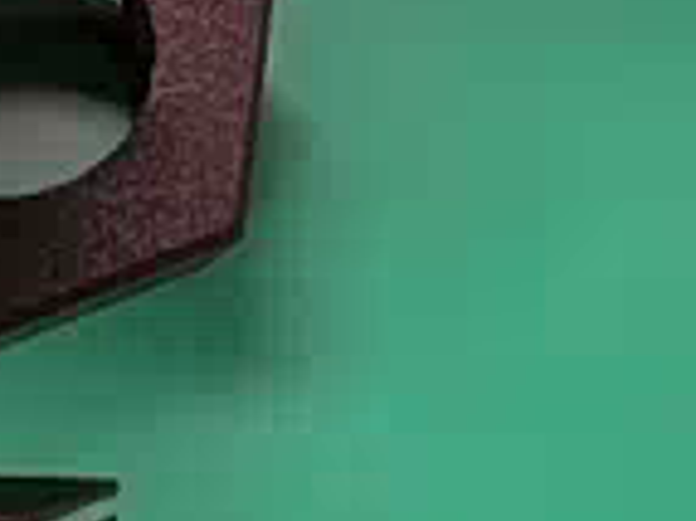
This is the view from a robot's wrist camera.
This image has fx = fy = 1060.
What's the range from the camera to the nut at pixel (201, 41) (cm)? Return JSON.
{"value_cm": 19.6}

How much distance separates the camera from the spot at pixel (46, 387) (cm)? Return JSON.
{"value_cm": 22.7}

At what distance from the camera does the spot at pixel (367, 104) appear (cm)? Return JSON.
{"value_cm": 24.9}

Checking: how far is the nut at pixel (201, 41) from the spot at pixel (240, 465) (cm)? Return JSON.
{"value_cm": 9.1}

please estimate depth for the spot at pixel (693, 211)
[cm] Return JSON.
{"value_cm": 26.5}

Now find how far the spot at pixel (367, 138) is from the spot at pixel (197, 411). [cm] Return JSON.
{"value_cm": 7.1}

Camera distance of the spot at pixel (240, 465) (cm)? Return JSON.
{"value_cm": 23.4}

